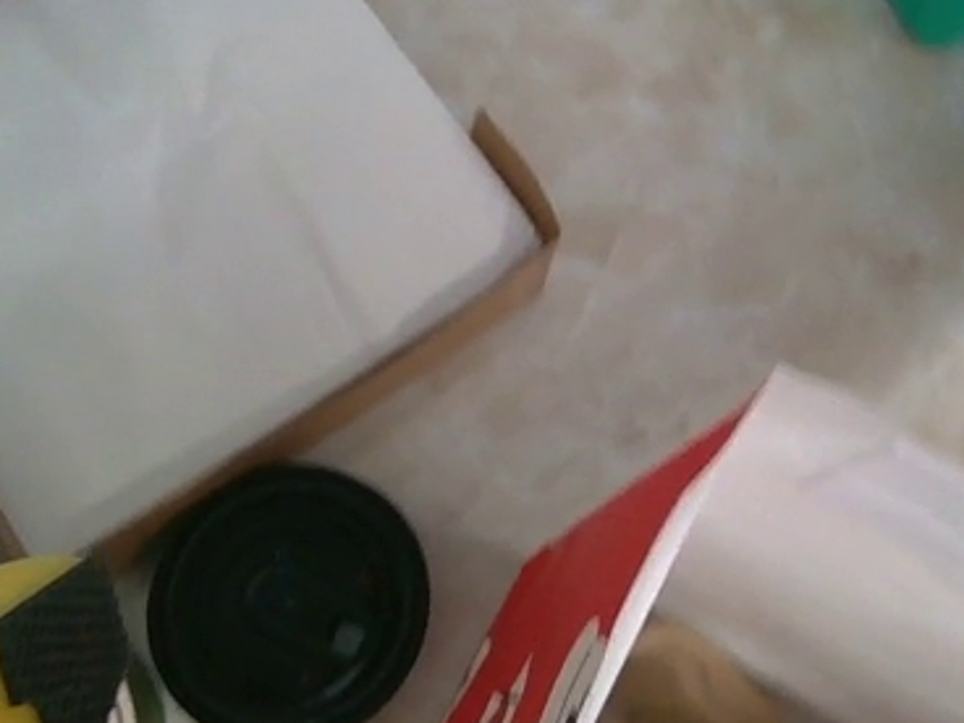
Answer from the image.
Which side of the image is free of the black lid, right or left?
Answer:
right
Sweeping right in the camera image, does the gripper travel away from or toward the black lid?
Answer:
away from
